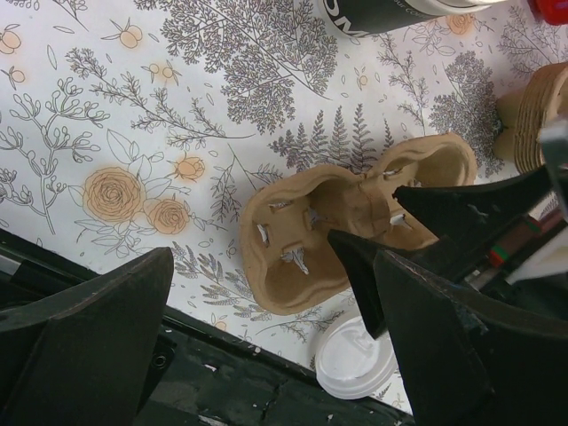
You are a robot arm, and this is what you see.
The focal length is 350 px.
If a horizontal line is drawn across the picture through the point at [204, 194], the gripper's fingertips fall below it.
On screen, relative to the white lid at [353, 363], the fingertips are higher.
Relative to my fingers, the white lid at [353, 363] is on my right.
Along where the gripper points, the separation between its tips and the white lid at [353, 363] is 2.8 cm.
